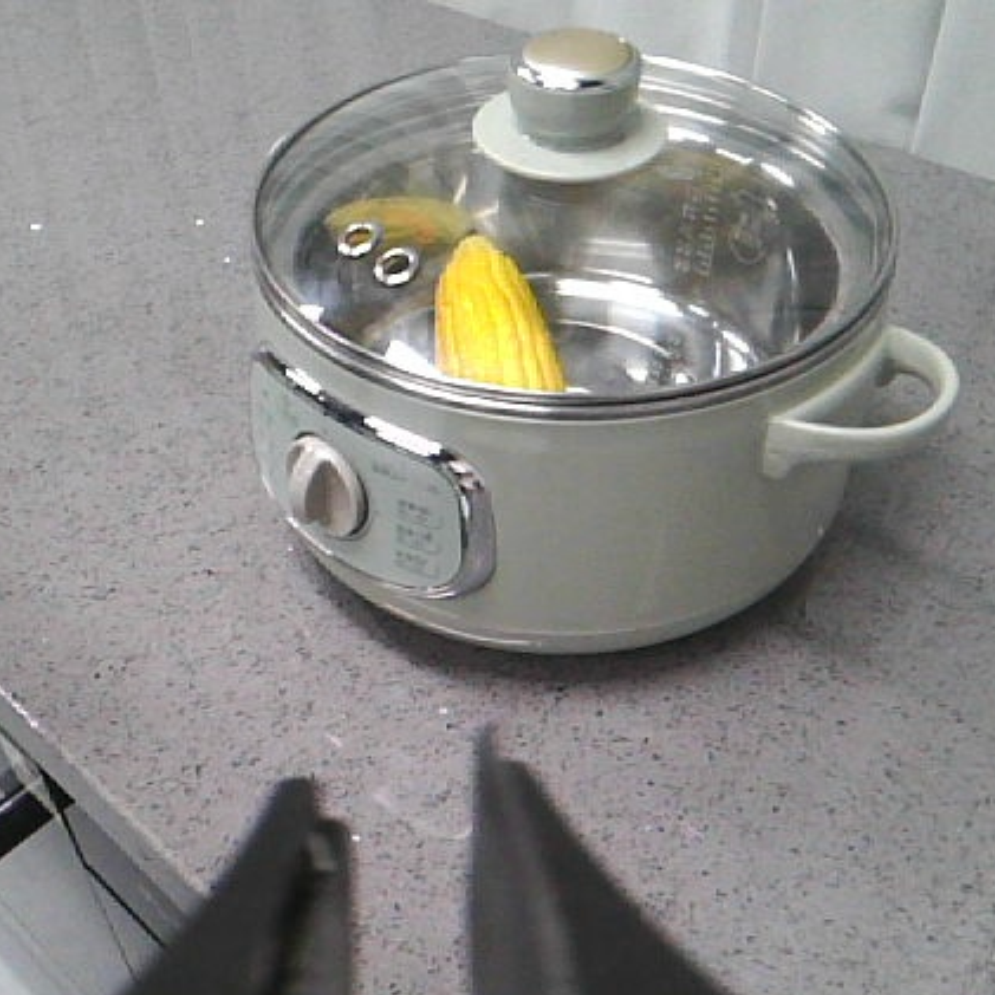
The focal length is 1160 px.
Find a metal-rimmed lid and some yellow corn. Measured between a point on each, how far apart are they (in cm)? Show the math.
Metal-rimmed lid: at (703, 249), depth ≈ 49.0 cm
Yellow corn: at (492, 329), depth ≈ 46.2 cm
Offset across the image ≈ 9.8 cm
Depth offset = 49.0 - 46.2 = 2.8 cm
Distance = √(offset across the image² + depth offset²) = √(9.8² + 2.8²) = 10.2 cm
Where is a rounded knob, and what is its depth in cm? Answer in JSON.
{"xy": [324, 490], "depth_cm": 41.2}
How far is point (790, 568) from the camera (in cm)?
44.6
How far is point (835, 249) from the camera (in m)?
0.42
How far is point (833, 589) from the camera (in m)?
0.48
